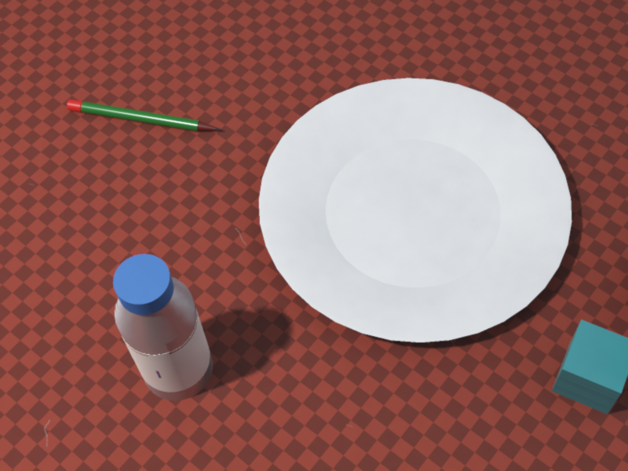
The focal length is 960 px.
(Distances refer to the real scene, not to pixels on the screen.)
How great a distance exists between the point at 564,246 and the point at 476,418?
12.9 centimetres

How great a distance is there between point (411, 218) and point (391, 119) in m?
0.081

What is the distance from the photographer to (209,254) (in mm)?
651

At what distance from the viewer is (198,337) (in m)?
0.558

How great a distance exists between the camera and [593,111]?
2.298ft

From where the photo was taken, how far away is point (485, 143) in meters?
0.678

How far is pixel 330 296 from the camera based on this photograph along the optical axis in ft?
2.020

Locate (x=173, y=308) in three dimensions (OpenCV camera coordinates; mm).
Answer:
(-76, 40, 519)

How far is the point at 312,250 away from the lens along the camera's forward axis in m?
0.638

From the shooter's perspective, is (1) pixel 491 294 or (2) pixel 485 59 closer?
(1) pixel 491 294

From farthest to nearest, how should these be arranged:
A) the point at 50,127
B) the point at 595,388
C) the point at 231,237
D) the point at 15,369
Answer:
the point at 50,127, the point at 231,237, the point at 15,369, the point at 595,388

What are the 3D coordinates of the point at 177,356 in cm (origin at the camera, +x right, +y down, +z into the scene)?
(-7.8, 6.9, 54.6)

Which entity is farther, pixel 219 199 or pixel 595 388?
pixel 219 199

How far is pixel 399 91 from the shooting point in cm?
69.6

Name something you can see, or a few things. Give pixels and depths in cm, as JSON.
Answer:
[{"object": "cube", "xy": [593, 367], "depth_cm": 56.2}, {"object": "pen", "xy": [139, 116], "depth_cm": 70.4}, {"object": "plate", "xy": [415, 209], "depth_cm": 65.8}, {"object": "bottle", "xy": [161, 328], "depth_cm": 52.0}]

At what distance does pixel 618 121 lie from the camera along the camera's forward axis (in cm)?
69.5

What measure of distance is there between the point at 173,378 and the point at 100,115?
0.237 metres

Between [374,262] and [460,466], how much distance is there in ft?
0.477
